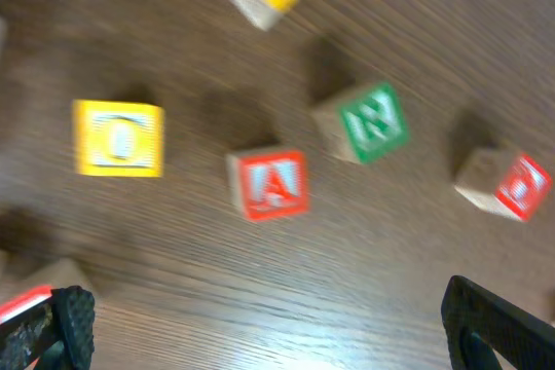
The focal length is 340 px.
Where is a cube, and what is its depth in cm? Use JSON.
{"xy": [358, 117], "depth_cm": 15.8}
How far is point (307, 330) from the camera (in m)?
0.210
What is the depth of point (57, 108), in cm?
15.6
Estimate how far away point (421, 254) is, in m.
0.220
